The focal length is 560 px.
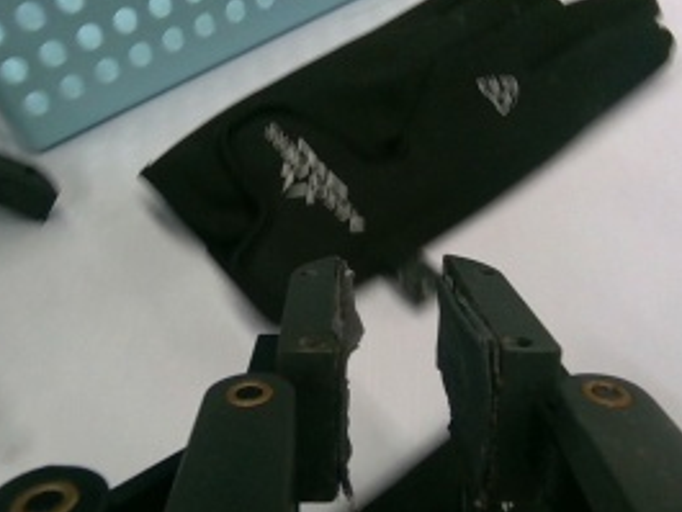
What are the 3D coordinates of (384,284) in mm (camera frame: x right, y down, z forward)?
(14, 9, 182)

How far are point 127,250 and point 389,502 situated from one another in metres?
0.126

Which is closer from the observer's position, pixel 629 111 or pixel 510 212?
pixel 510 212

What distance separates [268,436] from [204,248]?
0.474ft

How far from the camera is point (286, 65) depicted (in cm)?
25.4

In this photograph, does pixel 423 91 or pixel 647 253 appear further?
pixel 423 91

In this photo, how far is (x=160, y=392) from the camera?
0.170m

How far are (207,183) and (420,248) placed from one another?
77 mm

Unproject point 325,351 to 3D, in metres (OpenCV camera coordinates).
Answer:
(-0.002, 0.013, 0.076)

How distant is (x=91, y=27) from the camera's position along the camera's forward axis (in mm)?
215

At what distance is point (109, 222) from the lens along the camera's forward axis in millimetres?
211

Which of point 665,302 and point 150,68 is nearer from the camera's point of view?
point 665,302

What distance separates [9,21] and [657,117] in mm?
239

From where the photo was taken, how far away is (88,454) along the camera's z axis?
0.527ft

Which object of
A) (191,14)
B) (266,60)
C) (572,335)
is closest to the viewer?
(572,335)

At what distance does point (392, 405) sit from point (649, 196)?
11.6cm

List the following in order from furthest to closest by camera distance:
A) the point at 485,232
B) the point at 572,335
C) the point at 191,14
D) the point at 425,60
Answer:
1. the point at 191,14
2. the point at 425,60
3. the point at 485,232
4. the point at 572,335

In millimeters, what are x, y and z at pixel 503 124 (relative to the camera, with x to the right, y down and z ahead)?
(58, -47, 202)

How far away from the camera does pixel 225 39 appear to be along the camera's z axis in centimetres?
25.2

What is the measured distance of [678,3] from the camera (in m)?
0.250

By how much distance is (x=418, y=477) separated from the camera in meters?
0.147

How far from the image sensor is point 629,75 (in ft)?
0.716

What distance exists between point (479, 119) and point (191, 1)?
0.416ft
